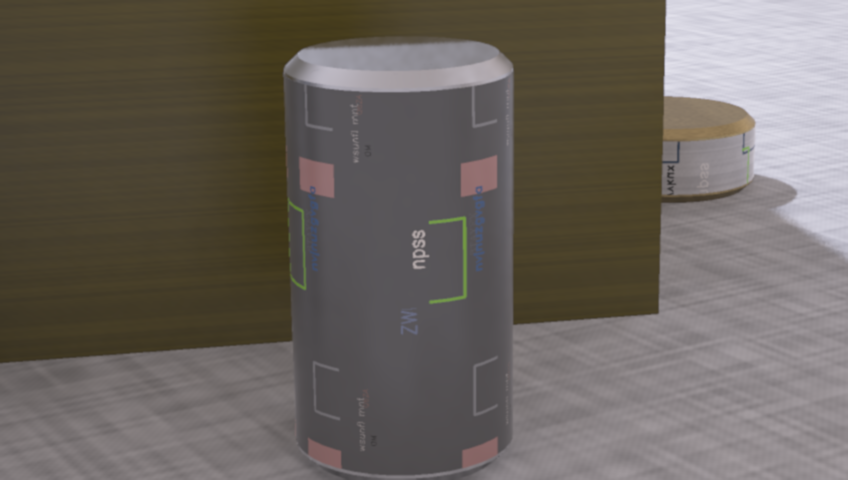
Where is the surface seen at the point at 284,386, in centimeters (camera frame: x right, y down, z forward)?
(-4.7, 4.9, 60.1)

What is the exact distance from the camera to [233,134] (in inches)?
24.47

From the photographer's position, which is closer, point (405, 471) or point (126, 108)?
point (405, 471)

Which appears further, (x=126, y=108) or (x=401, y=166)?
(x=126, y=108)

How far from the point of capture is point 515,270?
65.5 cm

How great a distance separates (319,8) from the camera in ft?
2.020

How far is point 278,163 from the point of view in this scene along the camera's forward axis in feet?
2.058

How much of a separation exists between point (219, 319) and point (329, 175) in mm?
155

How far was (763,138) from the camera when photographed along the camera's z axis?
37.67 inches

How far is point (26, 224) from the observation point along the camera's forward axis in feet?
2.020

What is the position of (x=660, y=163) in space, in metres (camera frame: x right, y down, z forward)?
(0.086, -0.028, 0.655)

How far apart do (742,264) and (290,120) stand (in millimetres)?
283

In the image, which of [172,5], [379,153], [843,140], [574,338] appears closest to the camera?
[379,153]

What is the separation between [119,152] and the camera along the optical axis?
2.019ft

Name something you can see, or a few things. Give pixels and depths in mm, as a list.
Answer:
- can [401, 255]: 498 mm

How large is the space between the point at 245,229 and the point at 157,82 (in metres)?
0.061

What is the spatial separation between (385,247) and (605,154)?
0.174m

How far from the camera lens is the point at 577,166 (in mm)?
649
